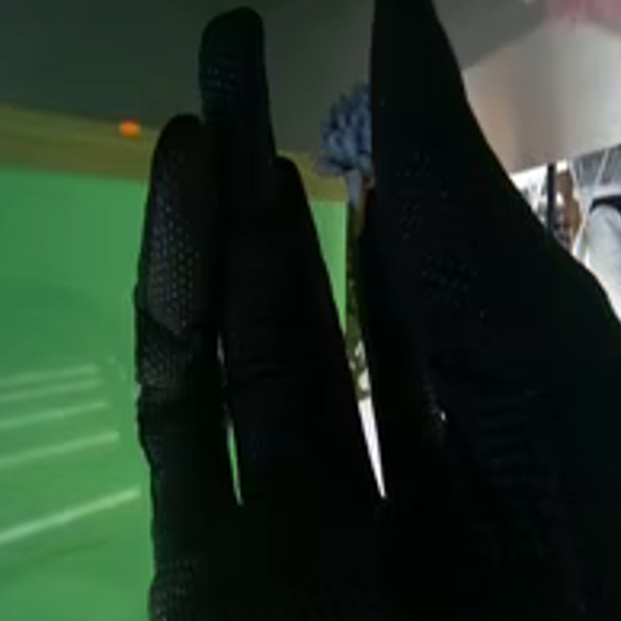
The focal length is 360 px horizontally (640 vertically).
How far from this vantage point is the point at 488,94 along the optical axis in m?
0.224

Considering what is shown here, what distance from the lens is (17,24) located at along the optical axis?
0.156 meters

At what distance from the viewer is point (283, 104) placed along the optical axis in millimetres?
227

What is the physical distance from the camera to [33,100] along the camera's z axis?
0.203m

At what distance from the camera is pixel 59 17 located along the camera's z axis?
0.508 ft
